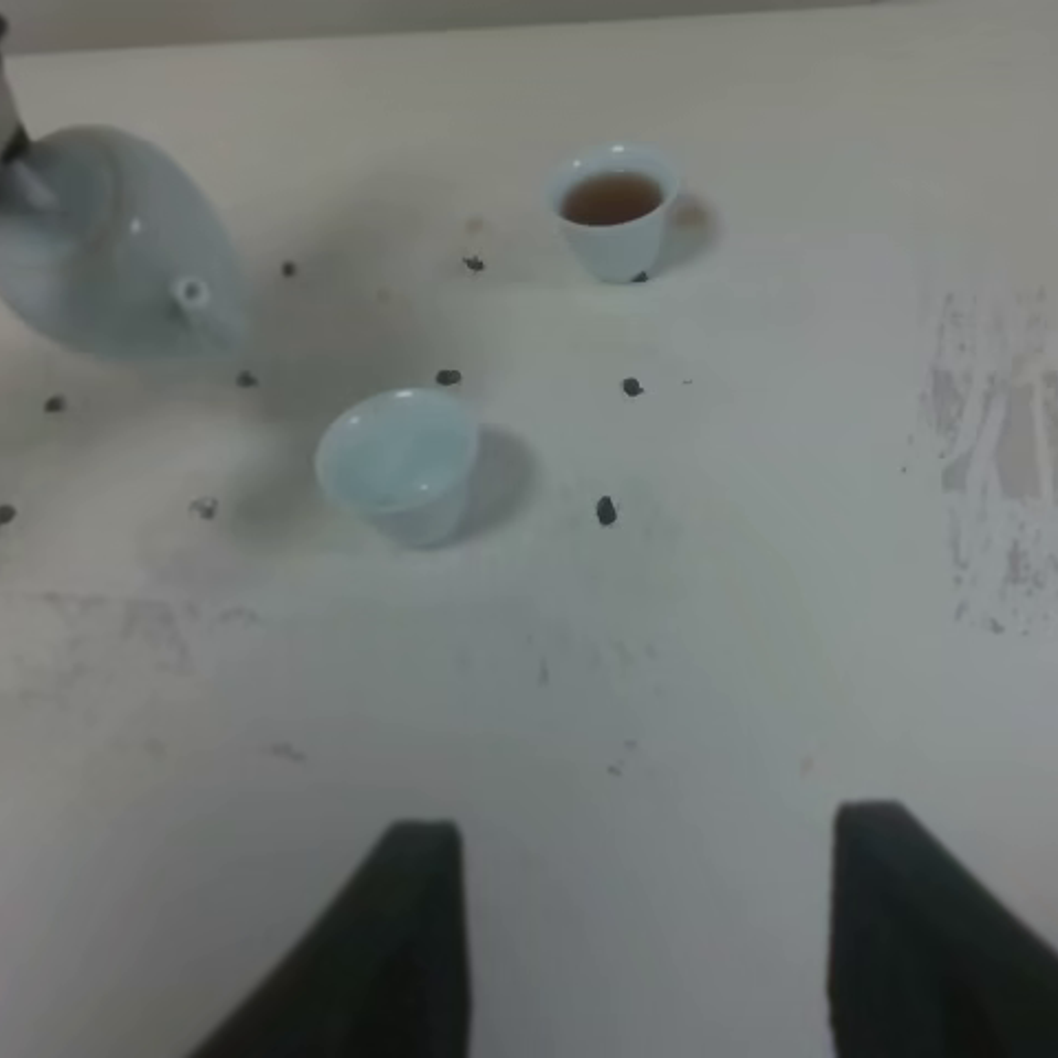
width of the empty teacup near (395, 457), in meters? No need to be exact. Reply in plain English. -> Width-wise, the empty teacup near (395, 457) comes in at 0.05 meters.
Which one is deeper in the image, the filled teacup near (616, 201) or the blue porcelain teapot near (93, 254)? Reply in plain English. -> Of the blue porcelain teapot near (93, 254) and the filled teacup near (616, 201), the more remote from the camera is the filled teacup.
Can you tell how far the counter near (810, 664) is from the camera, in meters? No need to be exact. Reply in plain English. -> The counter near (810, 664) has a depth from the camera of 0.43 meters.
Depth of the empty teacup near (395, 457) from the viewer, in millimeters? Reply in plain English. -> The depth of the empty teacup near (395, 457) is 489 millimeters.
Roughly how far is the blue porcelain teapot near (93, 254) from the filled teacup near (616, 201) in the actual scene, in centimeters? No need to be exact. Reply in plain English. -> Going straight from the blue porcelain teapot near (93, 254) to the filled teacup near (616, 201) covers 23 centimeters.
